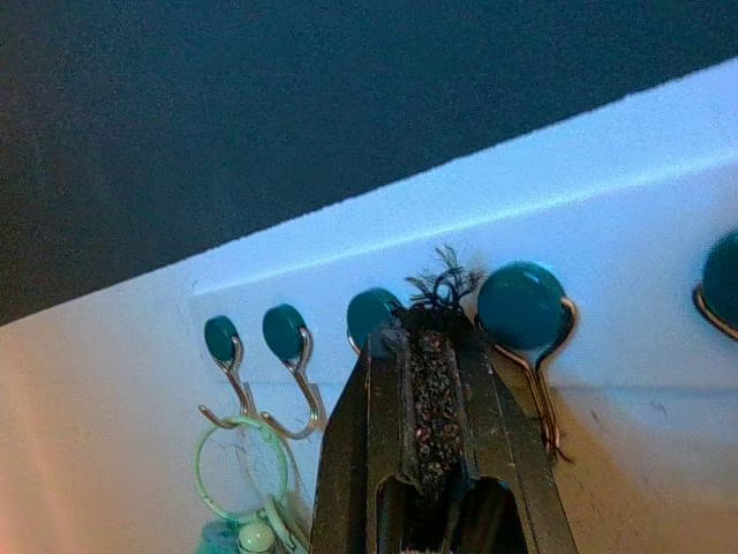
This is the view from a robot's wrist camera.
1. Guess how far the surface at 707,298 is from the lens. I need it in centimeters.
~8.0 cm
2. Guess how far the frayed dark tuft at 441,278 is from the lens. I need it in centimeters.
~11.4 cm
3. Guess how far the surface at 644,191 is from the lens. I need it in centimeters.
~8.6 cm
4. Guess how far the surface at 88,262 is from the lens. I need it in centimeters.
~26.6 cm
